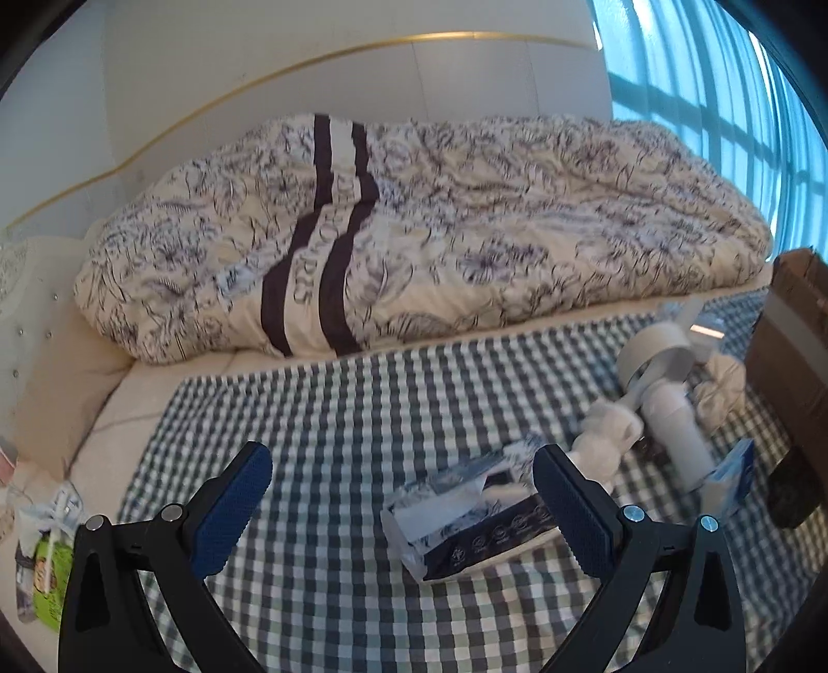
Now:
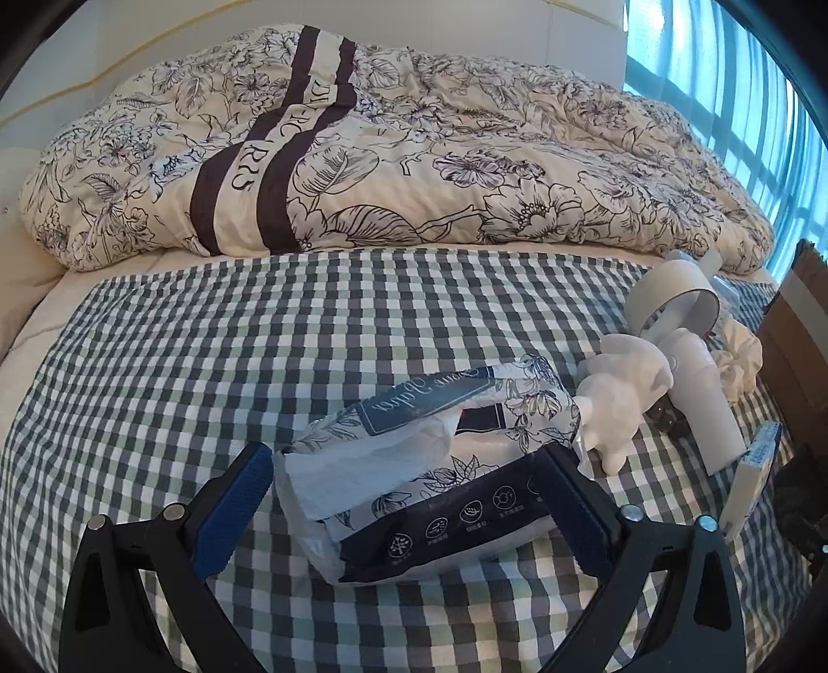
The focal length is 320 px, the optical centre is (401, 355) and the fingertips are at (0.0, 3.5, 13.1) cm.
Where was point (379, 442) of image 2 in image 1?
[441, 498]
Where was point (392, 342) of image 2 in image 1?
[443, 425]
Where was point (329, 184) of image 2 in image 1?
[377, 297]
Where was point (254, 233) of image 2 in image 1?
[321, 339]
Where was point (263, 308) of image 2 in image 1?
[343, 406]
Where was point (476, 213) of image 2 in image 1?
[495, 307]
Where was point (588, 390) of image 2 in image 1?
[578, 446]
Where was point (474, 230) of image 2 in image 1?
[496, 319]
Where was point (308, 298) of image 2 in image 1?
[377, 396]
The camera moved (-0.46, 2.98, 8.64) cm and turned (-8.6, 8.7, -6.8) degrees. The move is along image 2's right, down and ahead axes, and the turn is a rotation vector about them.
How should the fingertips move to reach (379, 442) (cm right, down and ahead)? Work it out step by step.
Same point in image 1: (441, 498)
Lens distortion: small
With the camera's turn undone = (441, 498) rotated by (8.6, -8.7, 6.8) degrees = (378, 444)
Disparity in y = 444 − 442 = 2 px, too small to triangulate
Estimated depth ≈ 9.8 cm
Right of the camera = (x − centre x) × depth ÷ focal length = (379 − 401) × 9.8 ÷ 320 = -0.7 cm
Down from the camera = (y − centre y) × depth ÷ focal length = (442 − 355) × 9.8 ÷ 320 = 2.7 cm
Offset = (right, down, depth) − fingertips = (-0.7, 2.7, 9.8) − (0.0, 3.5, 13.1) = (-0.7, -0.8, -3.3) cm
Between the fingers? maybe
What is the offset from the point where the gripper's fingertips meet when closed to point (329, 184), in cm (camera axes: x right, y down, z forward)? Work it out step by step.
Same point in image 1: (377, 297)
Lens distortion: too large to triangulate
Estimated depth ≈ 26.0 cm
Right of the camera ≈ -6.6 cm
Down from the camera ≈ -15.8 cm
Offset = (right, down, depth) − fingertips = (-6.6, -15.8, 26.0) − (0.0, 3.5, 13.1) = (-6.6, -19.3, 12.9) cm
Between the fingers? no
